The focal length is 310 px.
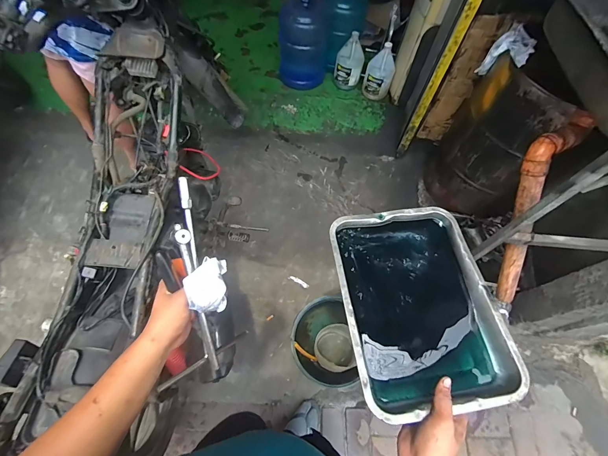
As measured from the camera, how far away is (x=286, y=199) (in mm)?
1574

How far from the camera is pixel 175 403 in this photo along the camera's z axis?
1.211 meters

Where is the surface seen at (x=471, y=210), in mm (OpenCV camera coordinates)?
(793, -81, 1462)

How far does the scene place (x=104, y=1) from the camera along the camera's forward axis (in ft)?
2.298

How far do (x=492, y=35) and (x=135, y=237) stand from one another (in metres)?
1.460

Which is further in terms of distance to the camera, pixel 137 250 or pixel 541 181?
pixel 541 181

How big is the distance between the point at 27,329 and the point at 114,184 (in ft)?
3.833

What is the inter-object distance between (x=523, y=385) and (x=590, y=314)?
32.77 inches

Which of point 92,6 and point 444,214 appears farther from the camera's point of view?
point 92,6

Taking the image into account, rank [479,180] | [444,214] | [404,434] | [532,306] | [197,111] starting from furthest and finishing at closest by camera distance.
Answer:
[197,111] → [479,180] → [532,306] → [444,214] → [404,434]

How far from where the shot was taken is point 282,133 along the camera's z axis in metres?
1.736

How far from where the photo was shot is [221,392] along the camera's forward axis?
52.95 inches

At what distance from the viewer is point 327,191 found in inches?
63.87

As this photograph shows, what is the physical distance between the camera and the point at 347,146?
1718mm

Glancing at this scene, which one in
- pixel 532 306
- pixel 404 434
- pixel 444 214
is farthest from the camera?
pixel 532 306

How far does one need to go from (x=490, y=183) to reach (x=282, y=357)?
1177 millimetres

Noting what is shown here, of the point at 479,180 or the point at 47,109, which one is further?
the point at 47,109

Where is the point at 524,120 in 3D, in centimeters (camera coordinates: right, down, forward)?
(74.4, -36.3, 104.4)

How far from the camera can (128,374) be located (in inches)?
16.35

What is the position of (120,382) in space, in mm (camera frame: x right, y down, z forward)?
(-242, 204, 407)

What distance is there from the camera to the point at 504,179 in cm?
126.9

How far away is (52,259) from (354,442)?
5.225 ft

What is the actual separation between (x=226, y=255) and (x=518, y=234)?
3.840 feet
